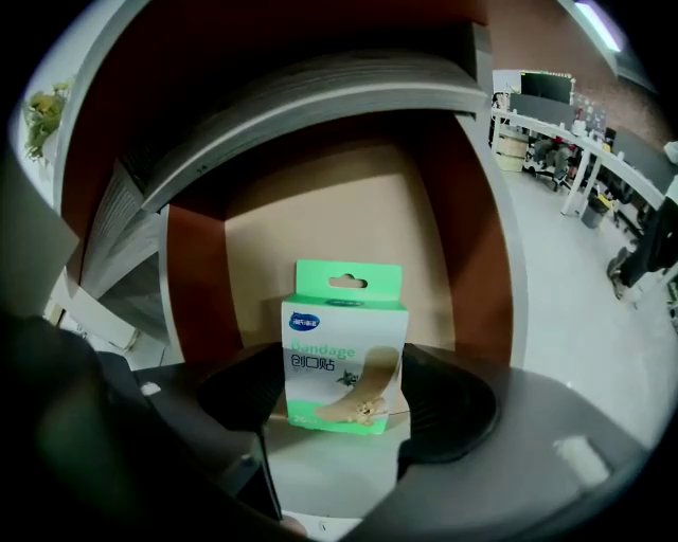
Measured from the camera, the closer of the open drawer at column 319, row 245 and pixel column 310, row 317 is pixel column 310, row 317.
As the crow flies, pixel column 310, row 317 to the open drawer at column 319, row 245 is 0.054 m.
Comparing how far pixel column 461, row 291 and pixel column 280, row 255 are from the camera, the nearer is pixel column 461, row 291.
